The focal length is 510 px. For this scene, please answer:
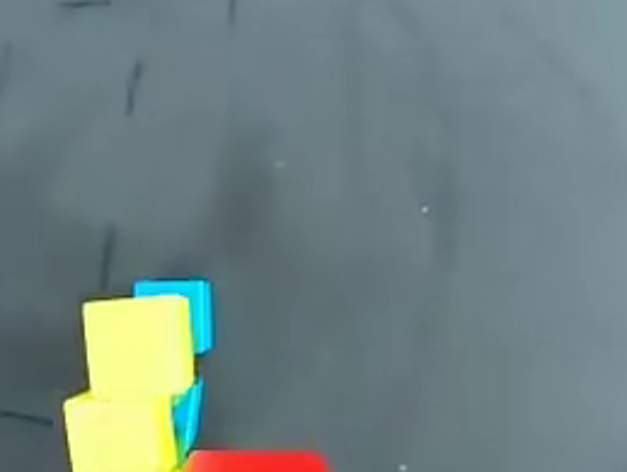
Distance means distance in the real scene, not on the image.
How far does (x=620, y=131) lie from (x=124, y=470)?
1.075 ft

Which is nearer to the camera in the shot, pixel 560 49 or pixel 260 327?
pixel 260 327

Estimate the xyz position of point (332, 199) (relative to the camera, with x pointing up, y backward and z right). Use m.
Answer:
(0.018, -0.251, 0.010)

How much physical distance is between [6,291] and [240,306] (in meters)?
0.123

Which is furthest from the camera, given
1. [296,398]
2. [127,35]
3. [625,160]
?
[625,160]

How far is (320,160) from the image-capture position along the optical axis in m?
0.254

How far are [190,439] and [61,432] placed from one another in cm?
7.8

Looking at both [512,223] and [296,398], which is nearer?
[296,398]

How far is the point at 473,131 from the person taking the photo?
0.267m

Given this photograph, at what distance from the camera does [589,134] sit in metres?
0.277

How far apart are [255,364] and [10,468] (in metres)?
0.143

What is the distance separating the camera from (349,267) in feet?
0.808

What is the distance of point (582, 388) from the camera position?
250mm

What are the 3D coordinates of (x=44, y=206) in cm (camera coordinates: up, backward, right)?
(1.9, -23.5, -13.6)

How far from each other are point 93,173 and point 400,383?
186 mm

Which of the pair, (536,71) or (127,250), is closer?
(127,250)

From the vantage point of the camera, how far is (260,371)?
23.3 cm

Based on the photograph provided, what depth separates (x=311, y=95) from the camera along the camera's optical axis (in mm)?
259

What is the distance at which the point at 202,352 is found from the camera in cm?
22.6

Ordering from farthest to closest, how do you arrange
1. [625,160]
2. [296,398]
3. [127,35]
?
[625,160] > [127,35] > [296,398]

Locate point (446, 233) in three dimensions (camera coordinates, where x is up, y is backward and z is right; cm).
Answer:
(0.3, -25.5, 6.8)

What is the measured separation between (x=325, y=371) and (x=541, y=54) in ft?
0.758

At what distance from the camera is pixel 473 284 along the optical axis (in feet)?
0.827
